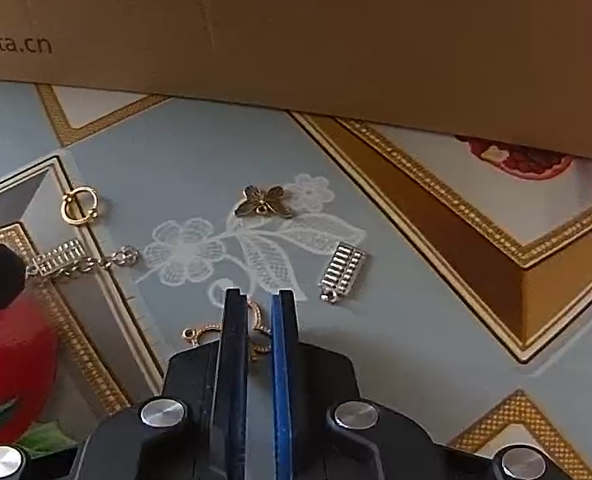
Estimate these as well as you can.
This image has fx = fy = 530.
<question>Estimate the real-world distance between the bronze butterfly located at [266, 204] and the surface at [467, 78].</question>
<answer>Close to 2.6 inches.</answer>
<question>Tell me by how much the surface at [93, 64] is farther from the camera than the surface at [470, 355].</question>
<answer>by 1.7 inches</answer>
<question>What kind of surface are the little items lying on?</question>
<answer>A patterned tablecloth or covering</answer>
<question>Give me the range from the camera to the surface at [522, 330].</question>
<answer>4.8 inches.</answer>
<question>Need depth of the bronze butterfly located at [266, 204] from the camera.</question>
<answer>The camera is 5.6 inches from the bronze butterfly located at [266, 204].</answer>
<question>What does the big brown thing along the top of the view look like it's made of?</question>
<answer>Cardboard</answer>
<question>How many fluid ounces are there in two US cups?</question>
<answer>Two US cups hold 16 US fluid ounces.</answer>
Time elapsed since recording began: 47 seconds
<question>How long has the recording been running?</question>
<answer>47 seconds</answer>
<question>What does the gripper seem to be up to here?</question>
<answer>It seems to be reaching down to pick up a small piece of jewelry.</answer>
